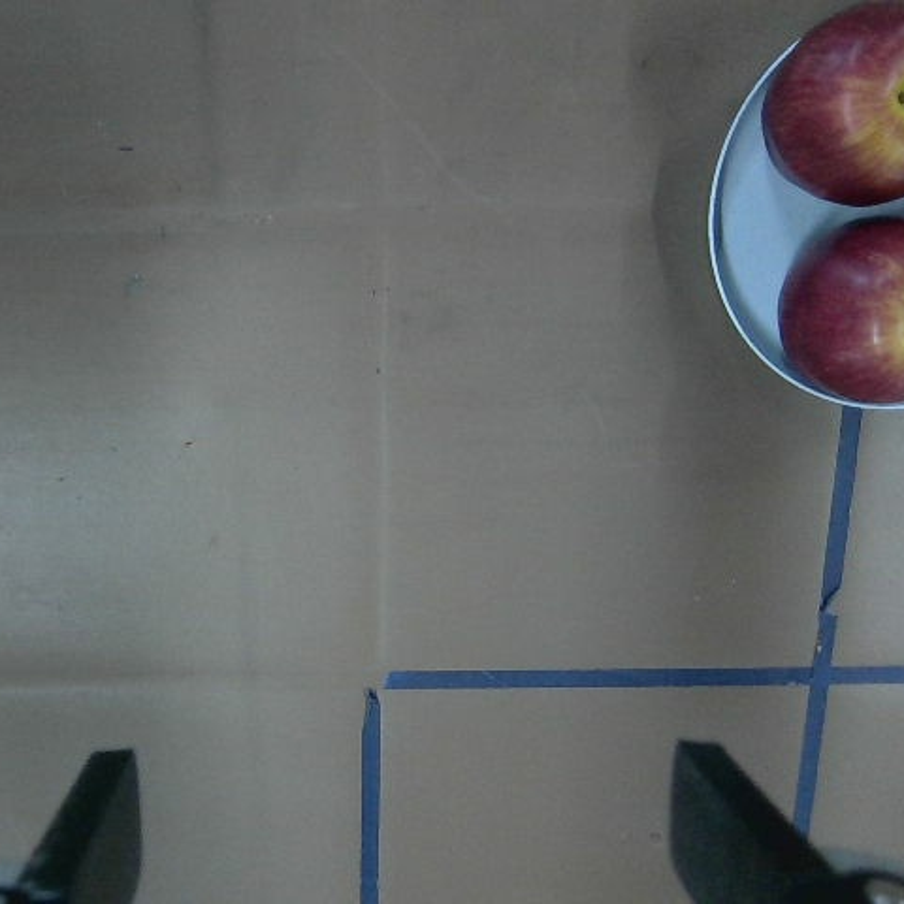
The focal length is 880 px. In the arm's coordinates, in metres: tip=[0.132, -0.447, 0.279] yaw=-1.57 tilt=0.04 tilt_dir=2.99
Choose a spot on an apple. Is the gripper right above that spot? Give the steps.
Apple: pixel (855, 300)
Where the gripper would land: (363, 485)
Offset right in the image ≈ 0.201 m
Offset up in the image ≈ 0.086 m
Image right, in the arm's axes = (cos(yaw), sin(yaw)) = (cos(-1.57), sin(-1.57)) = (0.001, -1.000)
Image up, in the arm's axes = (-sin(yaw), cos(yaw)) = (1.000, 0.001)
Move = offset right · image right + offset up · image up = 0.201 · (0.001, -1.000) + 0.086 · (1.000, 0.001) = (0.086, -0.201) m
Target = tip + move = (0.132, -0.447) + (0.086, -0.201) = (0.218, -0.648) m
Distance to move = √(0.086² + (-0.201)²) = 0.219 m
Lined up (within 0.02 m)? 0.219 ≥ 0.02, so no
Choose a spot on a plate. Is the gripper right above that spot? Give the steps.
Plate: pixel (765, 217)
Where the gripper would land: (363, 485)
Offset right in the image ≈ 0.187 m
Offset up in the image ≈ 0.125 m
Image right, in the arm's axes = (cos(yaw), sin(yaw)) = (cos(-1.57), sin(-1.57)) = (0.001, -1.000)
Image up, in the arm's axes = (-sin(yaw), cos(yaw)) = (1.000, 0.001)
Move = offset right · image right + offset up · image up = 0.187 · (0.001, -1.000) + 0.125 · (1.000, 0.001) = (0.125, -0.187) m
Target = tip + move = (0.132, -0.447) + (0.125, -0.187) = (0.257, -0.634) m
Distance to move = √(0.125² + (-0.187)²) = 0.225 m
Lined up (within 0.02 m)? 0.225 ≥ 0.02, so no
